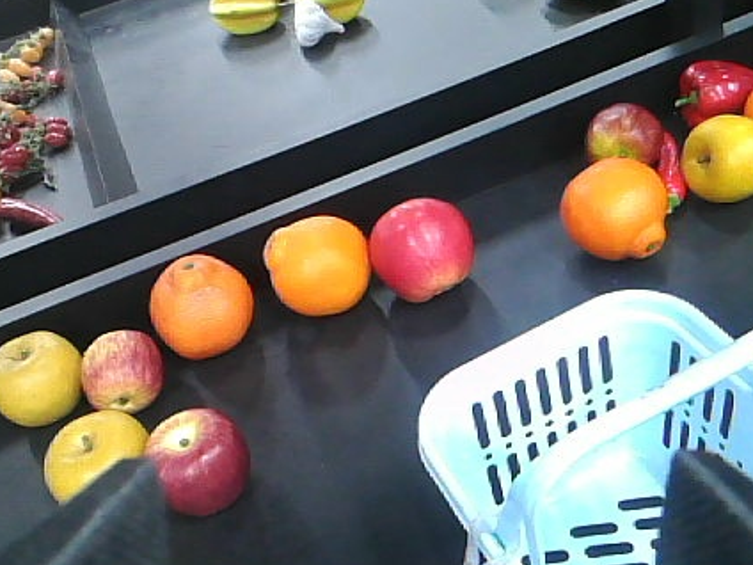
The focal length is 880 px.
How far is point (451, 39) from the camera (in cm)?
115.3
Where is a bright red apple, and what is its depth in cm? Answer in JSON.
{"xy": [421, 242], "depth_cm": 75.7}
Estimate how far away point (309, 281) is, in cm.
76.9
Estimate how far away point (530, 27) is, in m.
1.143
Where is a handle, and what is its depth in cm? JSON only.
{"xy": [531, 485], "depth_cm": 39.5}
